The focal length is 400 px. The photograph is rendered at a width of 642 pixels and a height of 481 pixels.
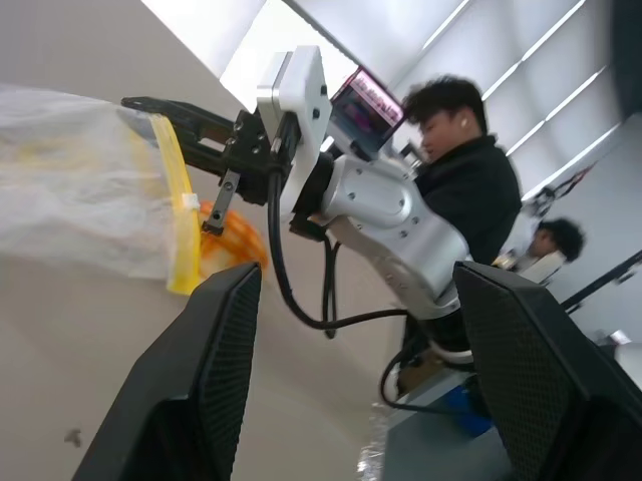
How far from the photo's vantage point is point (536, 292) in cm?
7.7

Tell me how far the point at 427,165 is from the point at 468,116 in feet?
0.520

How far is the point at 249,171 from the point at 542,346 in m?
0.200

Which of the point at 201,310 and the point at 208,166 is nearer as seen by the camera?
the point at 201,310

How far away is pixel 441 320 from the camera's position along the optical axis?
0.312m

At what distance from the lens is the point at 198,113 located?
0.253 metres

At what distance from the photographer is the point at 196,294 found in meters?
0.081

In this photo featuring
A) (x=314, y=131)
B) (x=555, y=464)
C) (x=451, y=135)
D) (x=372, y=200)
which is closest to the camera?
(x=555, y=464)

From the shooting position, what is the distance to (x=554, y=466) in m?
0.064

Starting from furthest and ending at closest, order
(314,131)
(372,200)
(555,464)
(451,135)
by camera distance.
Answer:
(451,135), (372,200), (314,131), (555,464)

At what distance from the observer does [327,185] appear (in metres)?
0.273

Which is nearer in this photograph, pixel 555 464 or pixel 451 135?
pixel 555 464

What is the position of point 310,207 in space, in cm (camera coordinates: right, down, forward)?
(-0.6, -2.5, 27.5)

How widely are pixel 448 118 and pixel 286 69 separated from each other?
2.907ft

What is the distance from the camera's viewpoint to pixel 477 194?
36.91 inches

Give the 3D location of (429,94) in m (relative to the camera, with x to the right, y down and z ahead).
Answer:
(0.280, -0.379, 1.006)

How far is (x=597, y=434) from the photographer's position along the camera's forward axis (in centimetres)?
5.9

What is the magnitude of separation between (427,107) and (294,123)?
89.8 cm

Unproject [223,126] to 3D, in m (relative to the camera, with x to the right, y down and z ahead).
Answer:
(-0.063, -0.077, 0.261)

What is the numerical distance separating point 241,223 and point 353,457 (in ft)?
0.644

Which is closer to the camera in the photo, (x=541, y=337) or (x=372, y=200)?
(x=541, y=337)

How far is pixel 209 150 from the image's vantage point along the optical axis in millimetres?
250

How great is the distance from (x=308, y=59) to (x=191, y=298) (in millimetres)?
170
